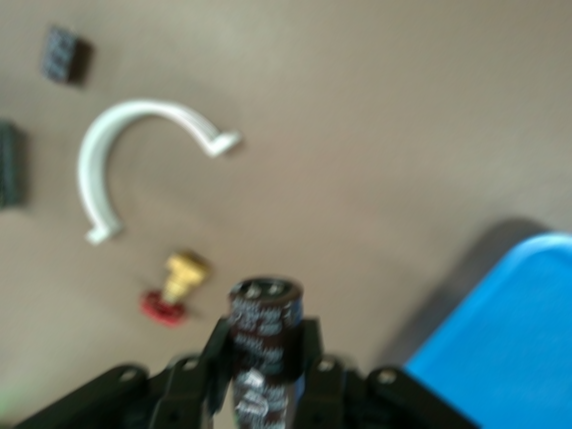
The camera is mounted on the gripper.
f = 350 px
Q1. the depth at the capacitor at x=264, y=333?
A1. It's about 12.8 centimeters away.

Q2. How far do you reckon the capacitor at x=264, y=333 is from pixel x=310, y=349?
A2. About 1.9 centimeters apart.

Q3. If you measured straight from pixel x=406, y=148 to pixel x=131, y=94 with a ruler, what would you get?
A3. Close to 27.3 centimeters.

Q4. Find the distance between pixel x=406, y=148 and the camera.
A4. Roughly 31.3 centimeters.

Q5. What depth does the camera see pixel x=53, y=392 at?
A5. Maybe 47.7 centimeters.

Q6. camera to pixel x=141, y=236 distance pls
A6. It's 38.7 centimeters away.

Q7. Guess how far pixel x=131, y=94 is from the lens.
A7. Pixel x=131, y=94 sits about 34.6 centimeters away.

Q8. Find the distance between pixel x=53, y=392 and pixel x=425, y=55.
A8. Just about 61.3 centimeters.

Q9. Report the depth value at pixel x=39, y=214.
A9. Around 40.4 centimeters.

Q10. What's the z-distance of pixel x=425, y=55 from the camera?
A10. Approximately 29.1 centimeters.

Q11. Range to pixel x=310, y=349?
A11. Close to 13.1 centimeters.

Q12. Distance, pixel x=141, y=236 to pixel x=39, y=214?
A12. Around 13.2 centimeters.

